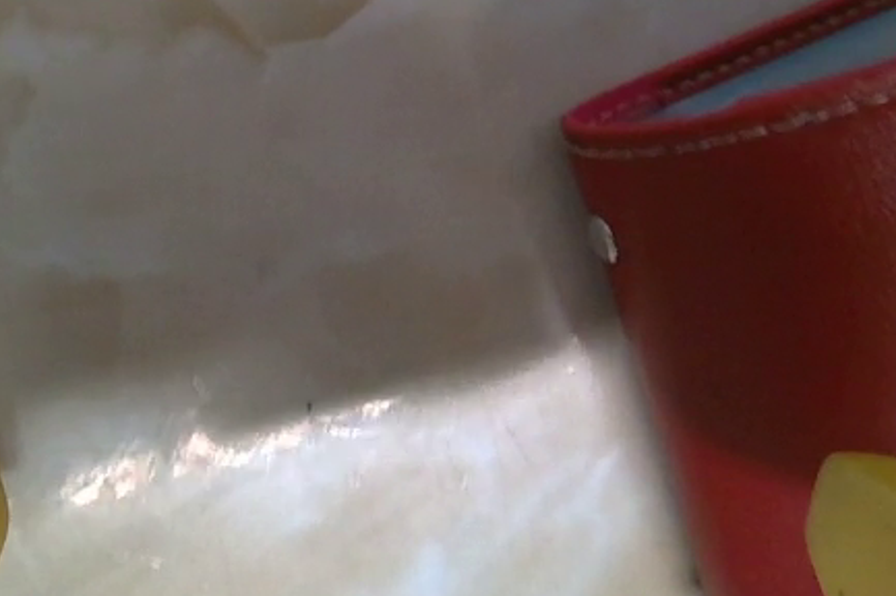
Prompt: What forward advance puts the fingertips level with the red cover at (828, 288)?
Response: Roughly 0.010 metres

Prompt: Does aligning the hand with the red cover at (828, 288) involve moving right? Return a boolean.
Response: True

